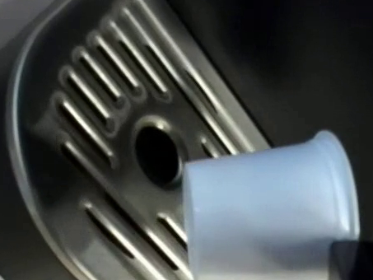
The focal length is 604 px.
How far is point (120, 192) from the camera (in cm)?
20.5
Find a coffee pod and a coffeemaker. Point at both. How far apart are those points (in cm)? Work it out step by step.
Coffee pod: pixel (265, 213), depth ≈ 17.1 cm
Coffeemaker: pixel (104, 177), depth ≈ 20.1 cm
Difference in the image plane ≈ 5.4 cm
Depth difference = 20.1 - 17.1 = 3.0 cm
Straight-line distance = √(difference in the image plane² + depth difference²) = √(5.4² + 3.0²) = 6.2 cm
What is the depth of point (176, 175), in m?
0.23
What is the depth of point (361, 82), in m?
0.25
